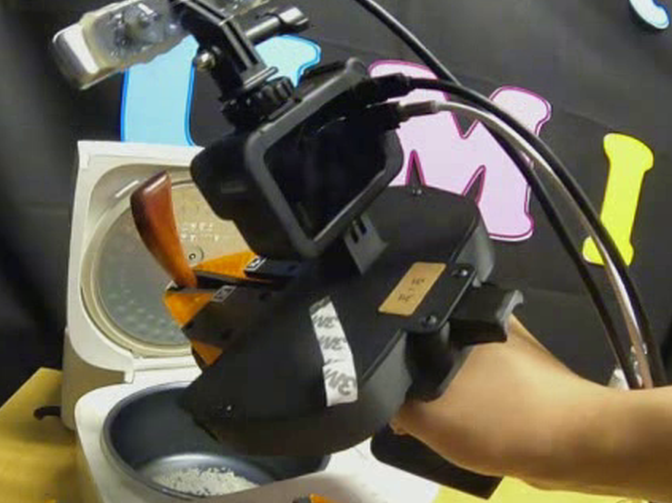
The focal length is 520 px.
Prompt: Say the depth of pixel x=48, y=334. Give it in millimeters.
Response: about 745 mm

Prompt: I'd like the distance from the camera to pixel x=3, y=129. Give it in millimeters.
Response: about 652 mm

Prompt: Pixel x=104, y=283 — depth (millimeters)?
Response: about 415 mm

